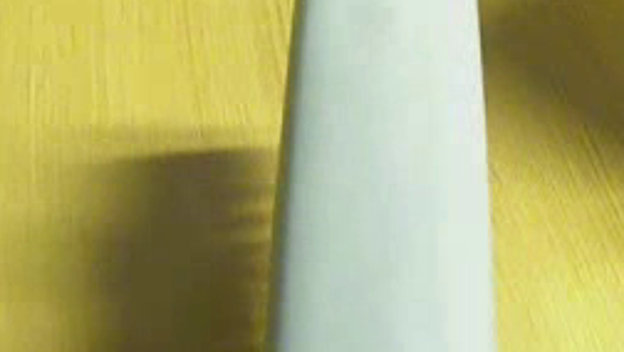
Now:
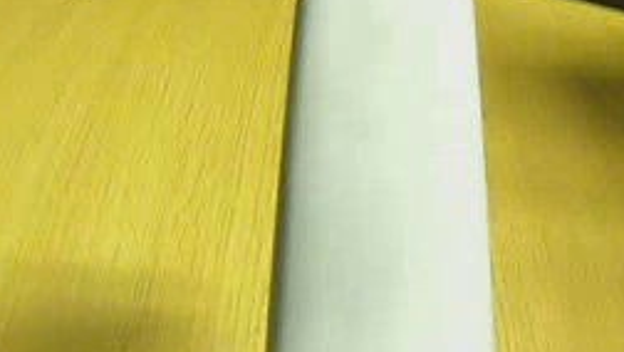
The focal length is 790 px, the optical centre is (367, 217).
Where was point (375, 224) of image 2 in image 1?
moved
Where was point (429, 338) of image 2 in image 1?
moved
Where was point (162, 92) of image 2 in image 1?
out of view
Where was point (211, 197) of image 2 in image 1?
out of view
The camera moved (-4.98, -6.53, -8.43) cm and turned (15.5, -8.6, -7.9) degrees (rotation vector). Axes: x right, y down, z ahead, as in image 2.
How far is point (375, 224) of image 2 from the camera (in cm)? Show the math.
Match in image 1: it moved, so can't triangulate
Depth ~ 11.8 cm
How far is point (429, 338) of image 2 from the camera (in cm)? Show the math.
Match in image 1: it moved, so can't triangulate
Depth ~ 11.0 cm
